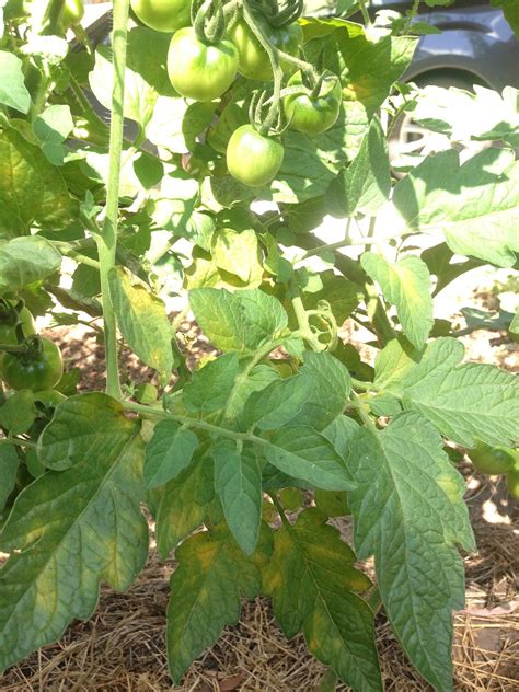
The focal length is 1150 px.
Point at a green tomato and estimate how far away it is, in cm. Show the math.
Location: (258, 54)
Edge pixels: (239, 53), (301, 42)
Apparent span = √((301 - 239)² + (53 - 42)²) = 63 px
Real span ≈ 3.4 cm
Depth = focal length × real span / apparent span = 1150 × 3.4 / 63 = 62.1 cm
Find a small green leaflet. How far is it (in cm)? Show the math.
Location: (412, 534)
Edge pixels: (394, 418), (438, 688)
Apparent span = √((438 - 394)² + (688 - 418)²) = 274 px
Real span ≈ 14.8 cm
Depth = focal length × real span / apparent span = 1150 × 14.8 / 274 = 62.1 cm
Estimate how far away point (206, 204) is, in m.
0.73
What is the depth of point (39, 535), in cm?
61.0
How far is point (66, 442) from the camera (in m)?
0.60
